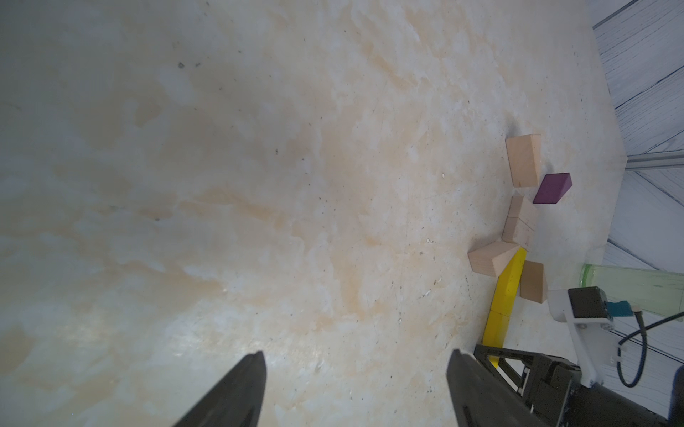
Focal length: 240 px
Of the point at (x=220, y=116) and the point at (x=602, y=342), the point at (x=220, y=116) is lower.
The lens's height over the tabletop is 157mm.
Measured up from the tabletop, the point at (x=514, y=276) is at 18mm.
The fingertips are 83mm off the tabletop.
